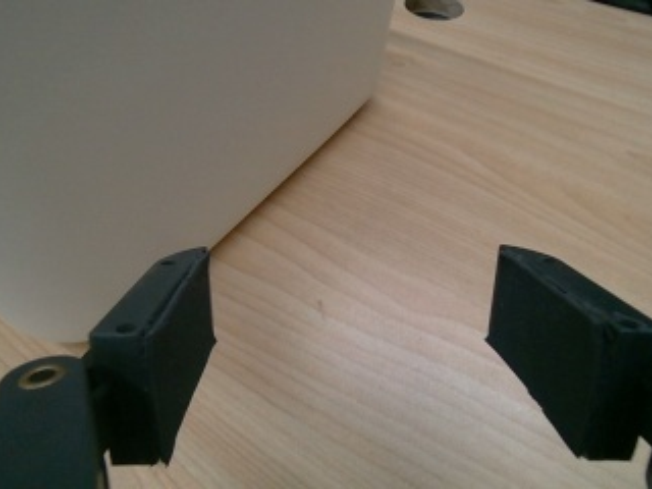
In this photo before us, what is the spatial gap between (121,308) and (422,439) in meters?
0.14

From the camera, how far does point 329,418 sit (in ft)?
0.57

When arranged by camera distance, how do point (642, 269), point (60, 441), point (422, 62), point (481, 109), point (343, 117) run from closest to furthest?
1. point (60, 441)
2. point (642, 269)
3. point (343, 117)
4. point (481, 109)
5. point (422, 62)

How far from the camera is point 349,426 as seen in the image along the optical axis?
17.2cm

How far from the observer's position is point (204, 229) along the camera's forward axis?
0.20 metres

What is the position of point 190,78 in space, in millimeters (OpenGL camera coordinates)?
(-46, 56, -147)

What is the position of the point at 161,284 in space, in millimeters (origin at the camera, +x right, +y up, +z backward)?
(-30, -7, -81)

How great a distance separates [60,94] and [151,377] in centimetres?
8.4

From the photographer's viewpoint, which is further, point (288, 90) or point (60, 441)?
point (288, 90)

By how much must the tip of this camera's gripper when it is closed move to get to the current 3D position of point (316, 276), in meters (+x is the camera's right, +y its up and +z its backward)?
(-0.010, -0.009, -0.098)

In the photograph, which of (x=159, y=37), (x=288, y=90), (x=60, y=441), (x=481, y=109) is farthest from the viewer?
(x=481, y=109)

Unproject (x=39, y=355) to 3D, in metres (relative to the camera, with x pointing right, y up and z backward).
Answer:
(-0.120, -0.047, -0.182)

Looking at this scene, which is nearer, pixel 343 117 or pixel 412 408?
pixel 412 408

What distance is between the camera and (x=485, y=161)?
0.26m

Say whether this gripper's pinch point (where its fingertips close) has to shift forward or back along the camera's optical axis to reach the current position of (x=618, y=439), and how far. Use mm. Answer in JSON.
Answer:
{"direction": "back", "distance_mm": 40}

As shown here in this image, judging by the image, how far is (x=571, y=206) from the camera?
0.24 meters

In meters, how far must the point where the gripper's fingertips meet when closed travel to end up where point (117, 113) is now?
0.08

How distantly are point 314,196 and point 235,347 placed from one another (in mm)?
92

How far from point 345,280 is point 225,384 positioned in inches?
2.80

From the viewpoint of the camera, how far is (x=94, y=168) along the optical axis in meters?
0.13

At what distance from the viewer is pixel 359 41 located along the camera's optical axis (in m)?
0.23

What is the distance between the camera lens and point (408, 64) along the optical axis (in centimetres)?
31.7

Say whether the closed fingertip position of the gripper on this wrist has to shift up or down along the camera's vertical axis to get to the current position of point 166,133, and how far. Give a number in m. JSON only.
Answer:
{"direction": "up", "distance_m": 0.045}

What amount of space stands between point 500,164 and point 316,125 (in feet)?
0.36

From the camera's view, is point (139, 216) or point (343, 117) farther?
point (343, 117)

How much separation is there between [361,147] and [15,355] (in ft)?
0.66

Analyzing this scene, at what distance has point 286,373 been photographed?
0.601 ft
